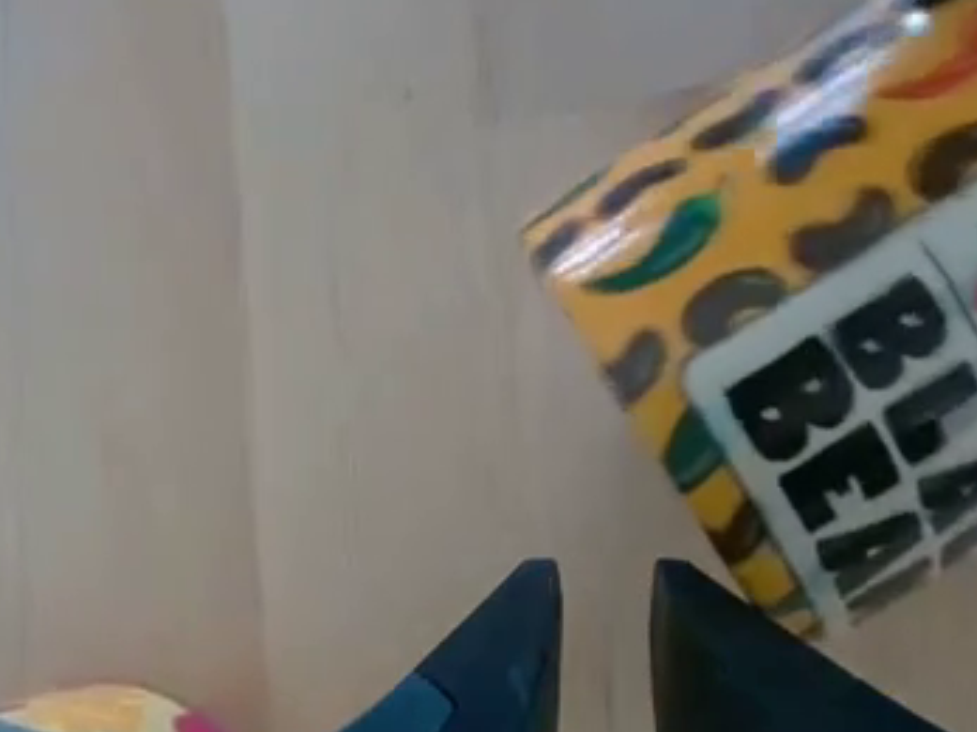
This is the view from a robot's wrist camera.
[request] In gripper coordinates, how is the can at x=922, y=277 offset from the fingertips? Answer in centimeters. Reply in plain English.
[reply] Head 2.6 cm to the right, 4.1 cm up and 1.7 cm back.
